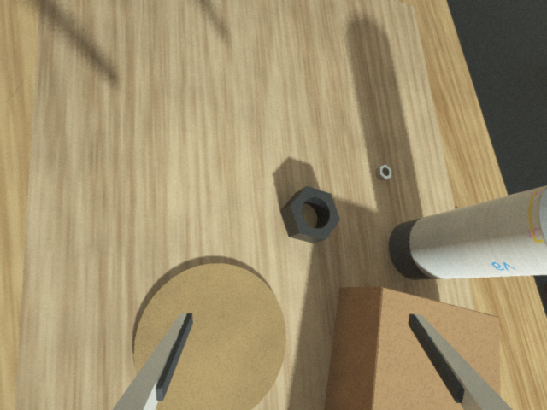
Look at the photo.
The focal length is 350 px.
How far off is the can from the hand's fingertips?
15.5 cm
Does the nut near <321, 211> sit on the left-hand side of the gripper in this picture? (yes/no)
no
Along the gripper's pointing direction, how far is the fingertip plane from the coaster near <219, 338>?
8.0 cm
Quick sanity check: is pixel <433, 402> closer than 10 cm to the end effector tips? (yes/no)
no
How far forward, along the gripper's axis, is the nut near <386, 172> from the tips of the jaws?
20.3 cm
Does pixel <94, 195> lie left or right of the jaws?
left
Vertically, in the tool's frame, how far is it from the tool tip's line to the nut near <386, 172>?
up: 2.2 cm
